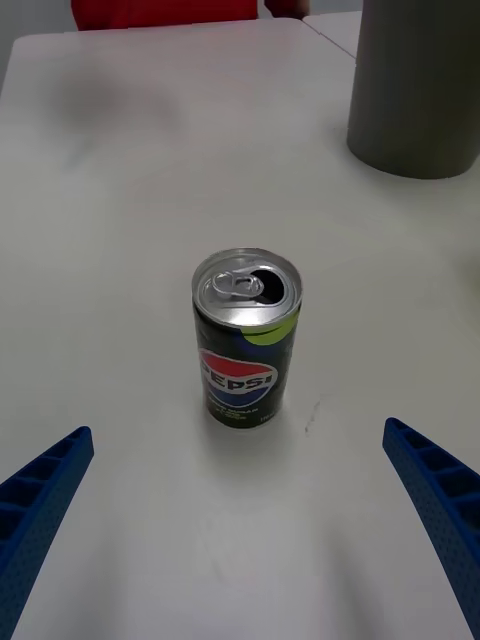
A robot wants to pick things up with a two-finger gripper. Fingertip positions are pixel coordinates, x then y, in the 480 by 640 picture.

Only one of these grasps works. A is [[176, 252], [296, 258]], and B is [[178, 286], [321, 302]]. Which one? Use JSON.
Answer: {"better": "B", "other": "misses"}

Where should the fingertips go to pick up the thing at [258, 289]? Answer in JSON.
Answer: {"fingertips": [[175, 320], [315, 328]]}

